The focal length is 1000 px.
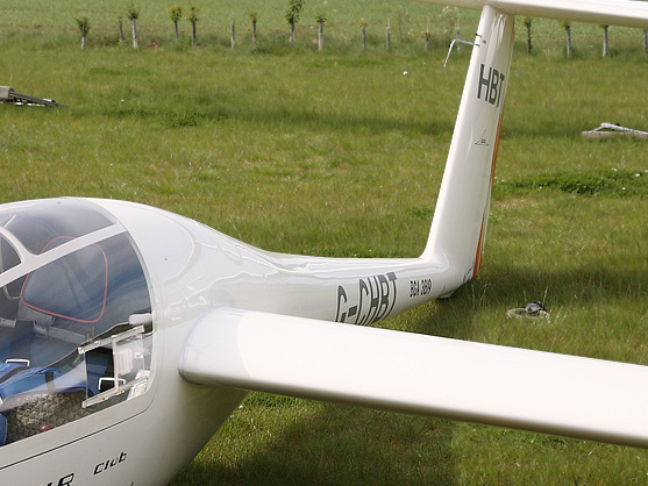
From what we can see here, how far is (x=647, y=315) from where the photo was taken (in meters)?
9.51

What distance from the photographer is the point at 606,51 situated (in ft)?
93.6

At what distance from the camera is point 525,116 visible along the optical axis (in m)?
19.7

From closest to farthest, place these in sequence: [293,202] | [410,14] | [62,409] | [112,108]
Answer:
[62,409] < [293,202] < [112,108] < [410,14]

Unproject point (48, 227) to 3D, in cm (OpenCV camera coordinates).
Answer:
(-134, -8, 475)

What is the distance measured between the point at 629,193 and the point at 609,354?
6.22 meters

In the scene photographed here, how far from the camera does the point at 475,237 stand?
30.1 ft

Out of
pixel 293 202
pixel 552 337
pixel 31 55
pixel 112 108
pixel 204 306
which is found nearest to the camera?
pixel 204 306

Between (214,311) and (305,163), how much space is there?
10.5m

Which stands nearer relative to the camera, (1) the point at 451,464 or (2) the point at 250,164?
(1) the point at 451,464

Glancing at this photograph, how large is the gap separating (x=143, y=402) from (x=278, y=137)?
1287 cm

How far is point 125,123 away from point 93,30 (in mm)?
18732

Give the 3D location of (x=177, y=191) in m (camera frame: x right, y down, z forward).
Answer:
(-1.97, -0.70, 13.35)

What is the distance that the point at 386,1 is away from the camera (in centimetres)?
5779

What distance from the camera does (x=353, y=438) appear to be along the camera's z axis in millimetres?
7019

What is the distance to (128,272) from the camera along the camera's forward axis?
478 cm

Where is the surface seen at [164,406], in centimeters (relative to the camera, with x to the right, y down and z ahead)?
(-76, 78, 469)

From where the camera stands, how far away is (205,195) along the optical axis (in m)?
13.2

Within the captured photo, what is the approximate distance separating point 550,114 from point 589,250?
870 cm

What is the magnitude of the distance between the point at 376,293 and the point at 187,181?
715 centimetres

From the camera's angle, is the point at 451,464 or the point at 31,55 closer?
the point at 451,464

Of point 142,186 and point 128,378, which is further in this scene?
point 142,186

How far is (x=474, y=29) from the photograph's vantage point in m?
39.1
